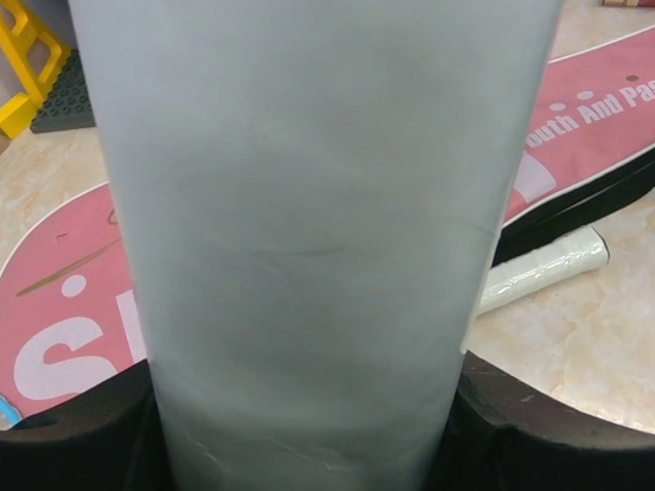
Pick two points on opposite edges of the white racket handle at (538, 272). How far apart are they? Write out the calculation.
True size ≈ 2.6 cm
Edges: (530, 252), (544, 287)
Apparent size = √((544 - 530)² + (287 - 252)²) = 38 px
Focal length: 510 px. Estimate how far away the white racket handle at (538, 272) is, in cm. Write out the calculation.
Depth = focal length × true size / apparent size = 510 × 2.6 / 38 = 34.9 cm
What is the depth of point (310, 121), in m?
0.057
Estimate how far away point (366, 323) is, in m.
0.071
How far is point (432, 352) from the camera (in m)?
0.079
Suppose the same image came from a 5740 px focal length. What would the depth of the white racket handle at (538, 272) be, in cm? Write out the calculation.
Depth = focal length × true size / apparent size = 5740 × 2.6 / 38 = 392.7 cm
